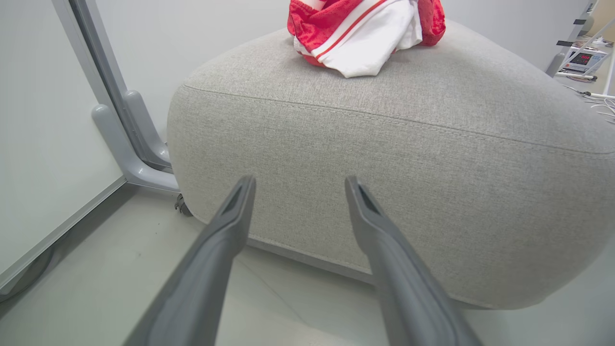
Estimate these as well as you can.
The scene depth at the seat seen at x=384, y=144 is 0.230 metres.
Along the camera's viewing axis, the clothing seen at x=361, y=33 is 0.265 metres out.
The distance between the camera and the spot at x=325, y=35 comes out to 0.267 metres.
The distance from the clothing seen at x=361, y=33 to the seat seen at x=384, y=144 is 0.135 metres.
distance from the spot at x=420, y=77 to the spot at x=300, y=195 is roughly 0.188 metres
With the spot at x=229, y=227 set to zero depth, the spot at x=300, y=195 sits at 0.200 metres.
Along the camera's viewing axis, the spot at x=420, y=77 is 0.256 metres out.
